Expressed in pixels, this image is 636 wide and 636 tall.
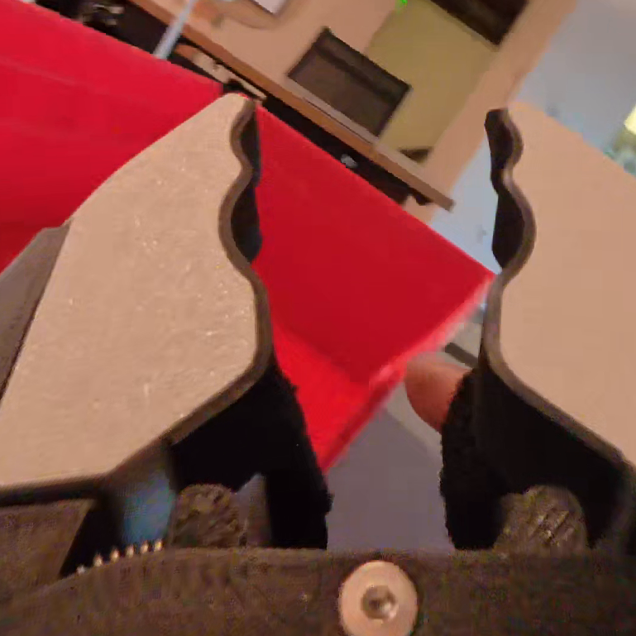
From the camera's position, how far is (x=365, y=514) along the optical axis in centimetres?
31.0

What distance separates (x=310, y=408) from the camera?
0.361m

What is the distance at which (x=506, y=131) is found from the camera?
110 mm

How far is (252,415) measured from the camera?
0.077 metres

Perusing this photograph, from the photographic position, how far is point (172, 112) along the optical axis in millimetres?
379
